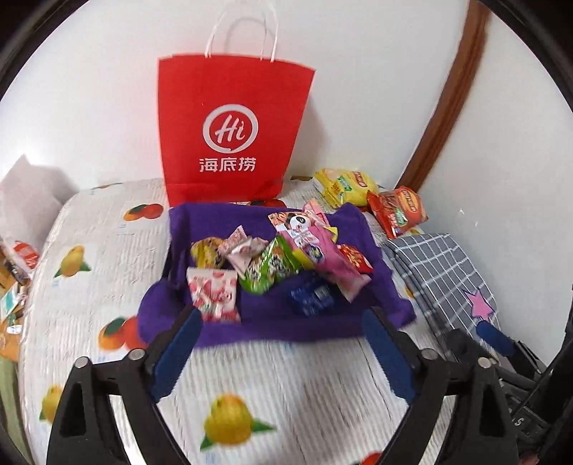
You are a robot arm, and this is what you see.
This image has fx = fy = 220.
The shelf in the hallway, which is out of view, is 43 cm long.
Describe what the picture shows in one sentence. A black gripper is open over a fruit-print cloth, facing a purple container full of colourful snack packets with a red paper bag standing behind it.
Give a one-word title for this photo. Snacks
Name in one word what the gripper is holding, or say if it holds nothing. Nothing
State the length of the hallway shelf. 43 cm
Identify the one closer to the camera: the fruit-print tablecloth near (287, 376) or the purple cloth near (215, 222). The fruit-print tablecloth
